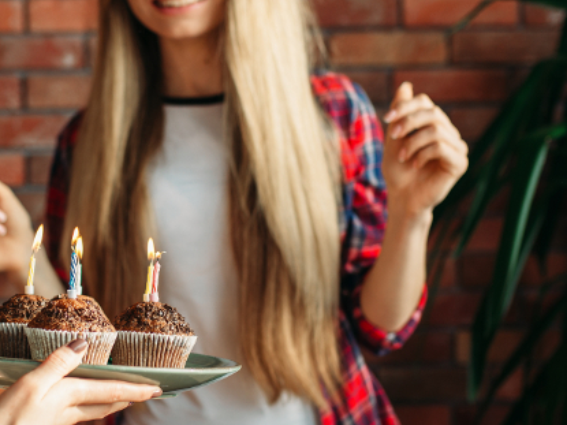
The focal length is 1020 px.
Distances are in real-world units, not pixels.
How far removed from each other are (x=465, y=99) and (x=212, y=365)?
4.50 feet

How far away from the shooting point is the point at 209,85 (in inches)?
74.9

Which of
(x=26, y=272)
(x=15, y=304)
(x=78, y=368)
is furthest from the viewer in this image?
(x=26, y=272)

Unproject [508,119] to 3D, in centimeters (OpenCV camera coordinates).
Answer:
(44, -18, 216)

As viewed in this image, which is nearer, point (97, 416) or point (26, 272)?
point (97, 416)

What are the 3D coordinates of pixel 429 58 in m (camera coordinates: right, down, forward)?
(0.33, -0.36, 2.49)

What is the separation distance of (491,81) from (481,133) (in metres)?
0.12

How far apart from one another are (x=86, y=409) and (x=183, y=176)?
88 cm

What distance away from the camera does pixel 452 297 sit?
98.7 inches

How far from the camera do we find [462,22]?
227 cm

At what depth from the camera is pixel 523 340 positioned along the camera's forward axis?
226cm

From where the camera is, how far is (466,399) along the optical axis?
2513 millimetres

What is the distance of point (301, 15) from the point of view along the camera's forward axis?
1866 mm

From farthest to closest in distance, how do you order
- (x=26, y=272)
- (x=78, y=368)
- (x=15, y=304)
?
(x=26, y=272) → (x=15, y=304) → (x=78, y=368)

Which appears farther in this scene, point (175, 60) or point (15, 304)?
point (175, 60)

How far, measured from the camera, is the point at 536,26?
2511 mm

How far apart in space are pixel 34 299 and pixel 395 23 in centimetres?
140

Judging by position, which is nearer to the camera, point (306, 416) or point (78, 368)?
point (78, 368)

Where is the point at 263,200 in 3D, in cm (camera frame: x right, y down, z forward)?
(-4, -2, 171)

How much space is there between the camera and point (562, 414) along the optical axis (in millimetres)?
2201

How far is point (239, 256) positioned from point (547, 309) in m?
0.95

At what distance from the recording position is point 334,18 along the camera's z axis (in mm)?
2460

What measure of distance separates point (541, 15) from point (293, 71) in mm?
928
